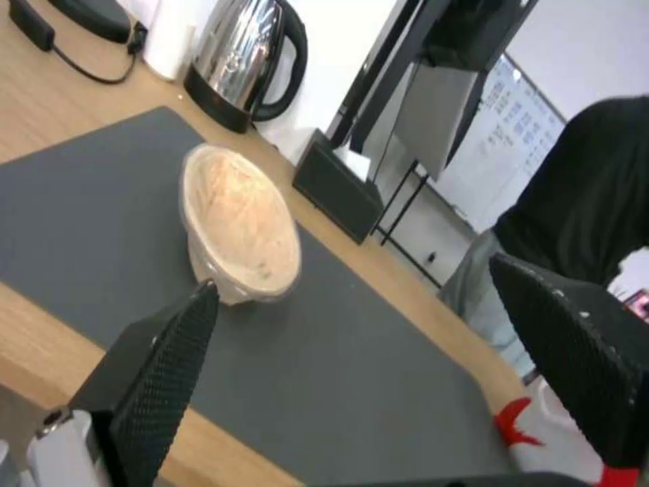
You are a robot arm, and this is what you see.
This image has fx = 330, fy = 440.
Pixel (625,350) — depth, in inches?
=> 2.8 in, roughly.
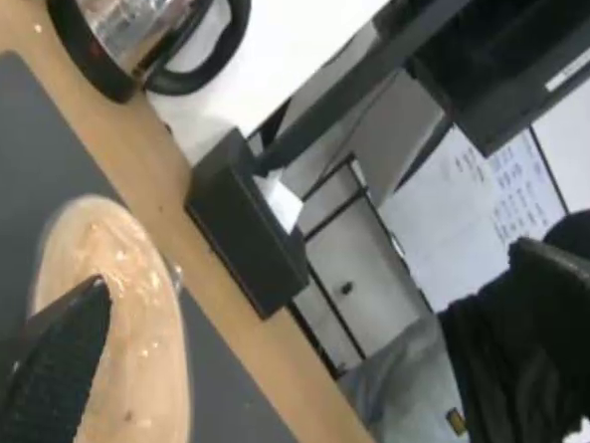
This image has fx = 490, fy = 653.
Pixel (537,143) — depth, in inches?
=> 107.9 in, roughly.
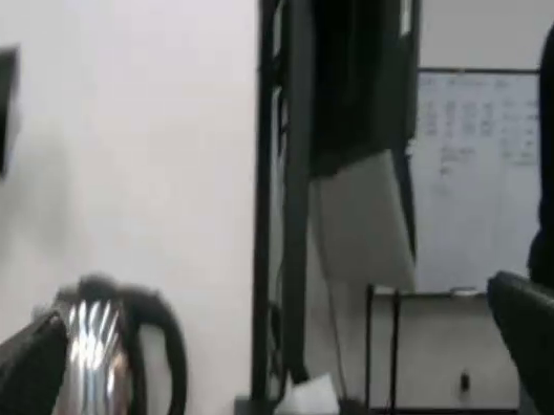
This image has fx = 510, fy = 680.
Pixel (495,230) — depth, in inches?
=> 108.9 in, roughly.
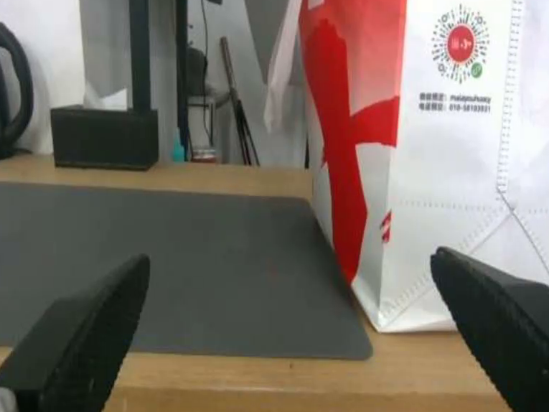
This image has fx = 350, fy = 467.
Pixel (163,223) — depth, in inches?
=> 20.4 in, roughly.
